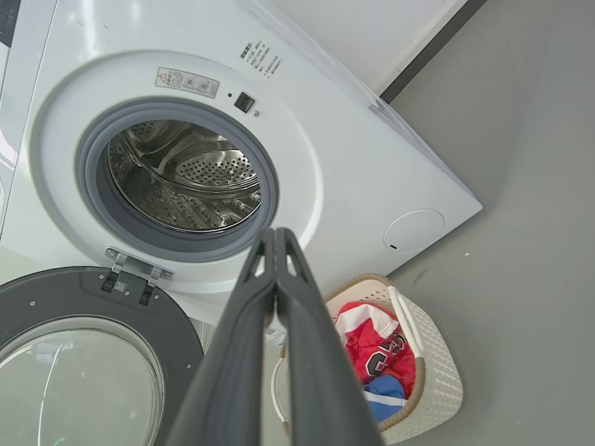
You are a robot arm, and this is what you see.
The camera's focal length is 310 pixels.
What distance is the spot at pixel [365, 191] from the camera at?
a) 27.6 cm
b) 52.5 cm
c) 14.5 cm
b
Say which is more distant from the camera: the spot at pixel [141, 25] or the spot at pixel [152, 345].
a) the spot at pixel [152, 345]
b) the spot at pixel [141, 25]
a
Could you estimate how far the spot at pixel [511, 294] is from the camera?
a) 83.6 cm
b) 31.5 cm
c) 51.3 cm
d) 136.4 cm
c
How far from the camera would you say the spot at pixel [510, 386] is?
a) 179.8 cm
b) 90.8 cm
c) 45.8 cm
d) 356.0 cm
c
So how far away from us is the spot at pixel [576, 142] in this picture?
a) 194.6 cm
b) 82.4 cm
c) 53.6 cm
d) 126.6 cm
c
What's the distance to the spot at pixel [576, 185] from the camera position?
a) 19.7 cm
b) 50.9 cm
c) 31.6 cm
b
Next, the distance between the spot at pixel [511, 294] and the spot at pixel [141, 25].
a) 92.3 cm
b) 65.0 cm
b
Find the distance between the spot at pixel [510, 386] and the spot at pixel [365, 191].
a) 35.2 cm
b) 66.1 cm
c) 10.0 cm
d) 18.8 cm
a
